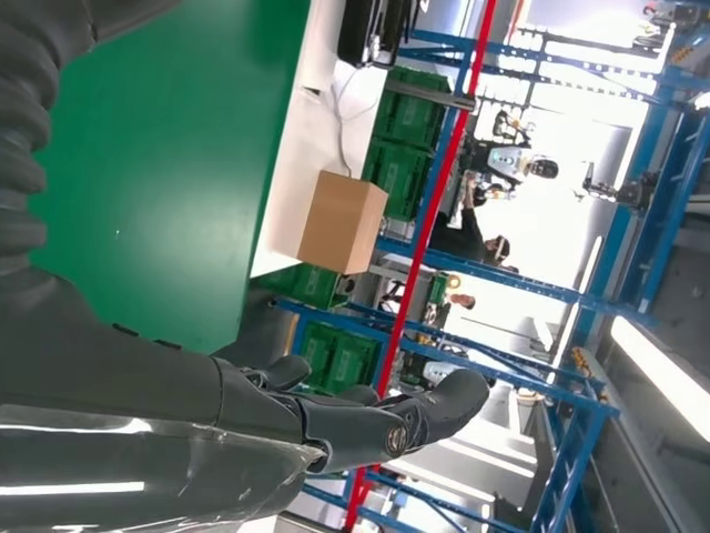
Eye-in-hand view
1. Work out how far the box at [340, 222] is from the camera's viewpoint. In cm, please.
105.0 cm from the camera.
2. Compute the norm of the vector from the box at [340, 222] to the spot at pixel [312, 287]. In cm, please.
Estimated: 141.9 cm.
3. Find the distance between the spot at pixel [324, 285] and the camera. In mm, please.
Somewhere near 2435 mm.
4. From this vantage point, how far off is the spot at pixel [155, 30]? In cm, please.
The depth is 48.9 cm.
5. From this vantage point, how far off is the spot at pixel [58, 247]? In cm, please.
Estimated at 45.9 cm.
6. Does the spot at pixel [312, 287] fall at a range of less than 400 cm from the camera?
yes
